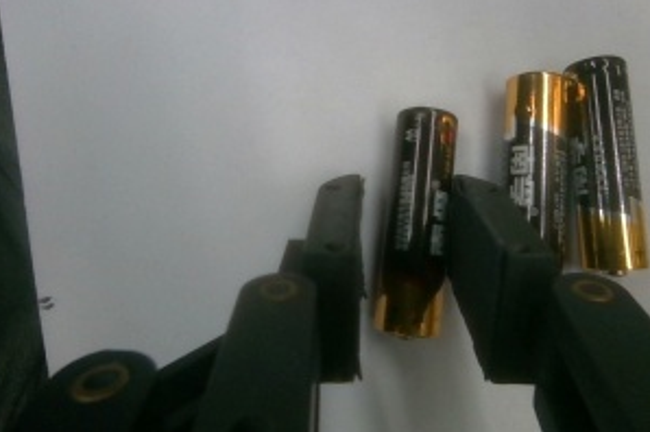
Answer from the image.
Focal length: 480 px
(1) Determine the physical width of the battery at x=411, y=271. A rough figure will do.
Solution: 1 centimetre
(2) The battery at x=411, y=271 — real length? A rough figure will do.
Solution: 5 centimetres
